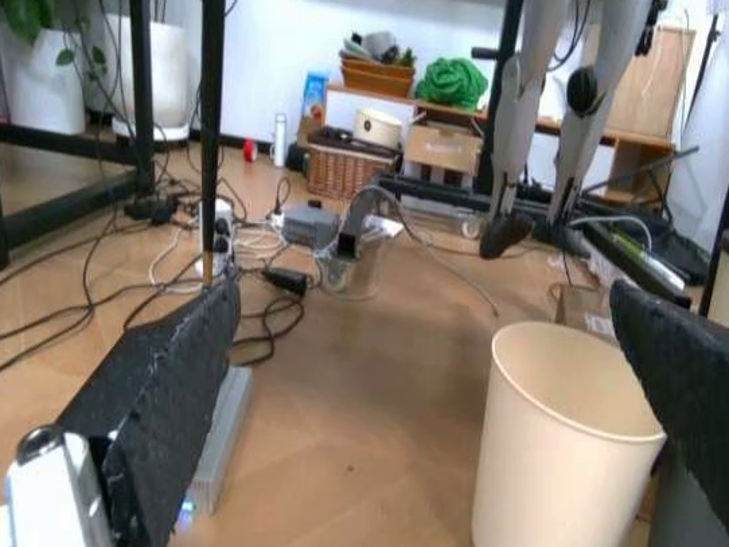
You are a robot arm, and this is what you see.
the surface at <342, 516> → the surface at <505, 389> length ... 12.2 in
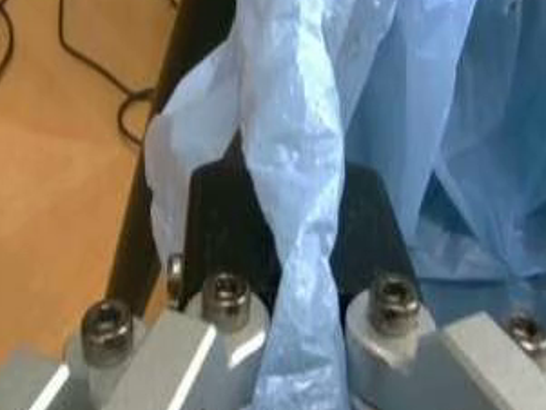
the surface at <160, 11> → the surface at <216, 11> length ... 31.0 in
